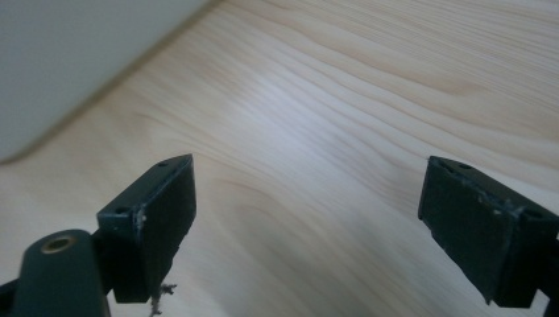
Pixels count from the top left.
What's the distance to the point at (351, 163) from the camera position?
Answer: 0.153 m.
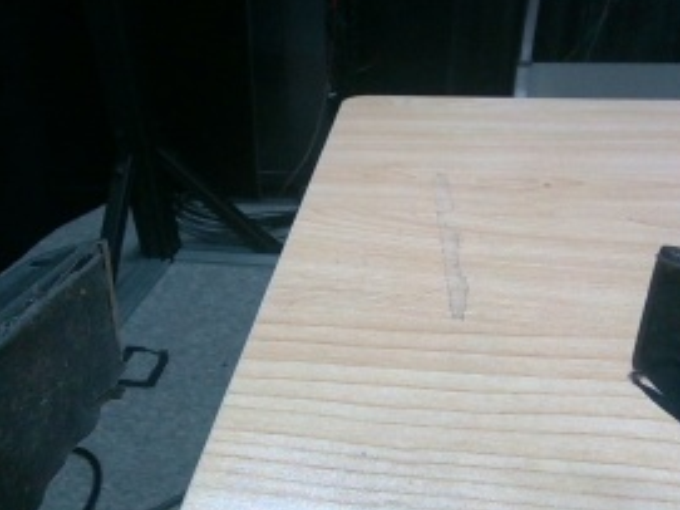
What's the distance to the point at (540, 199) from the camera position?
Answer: 0.314 m.
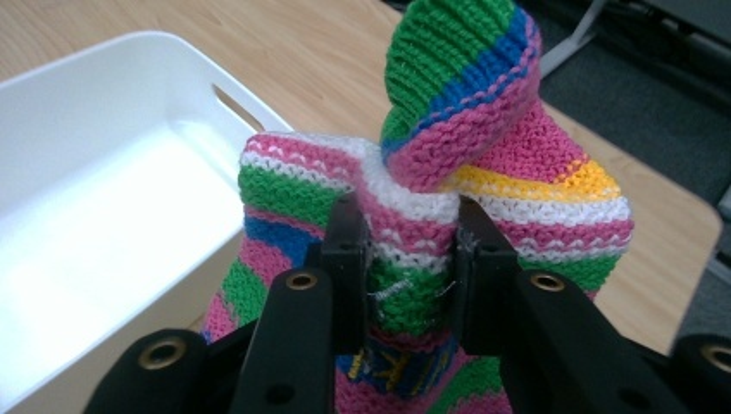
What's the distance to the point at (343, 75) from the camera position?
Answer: 0.440 m.
